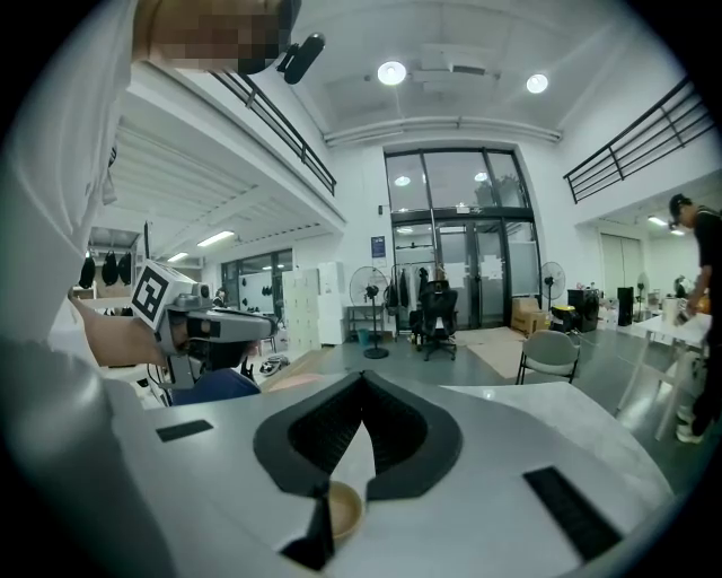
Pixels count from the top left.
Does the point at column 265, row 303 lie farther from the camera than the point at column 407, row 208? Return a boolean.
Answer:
true
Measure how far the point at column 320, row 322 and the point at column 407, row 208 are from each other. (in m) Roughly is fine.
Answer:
3.2 metres
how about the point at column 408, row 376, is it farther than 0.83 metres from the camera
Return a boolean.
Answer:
true
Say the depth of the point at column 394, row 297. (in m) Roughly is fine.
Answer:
3.4 metres
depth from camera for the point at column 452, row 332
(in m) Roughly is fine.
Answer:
2.2 metres
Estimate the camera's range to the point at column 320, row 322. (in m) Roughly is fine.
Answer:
3.4 metres
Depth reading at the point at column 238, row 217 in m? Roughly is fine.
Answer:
2.7 metres
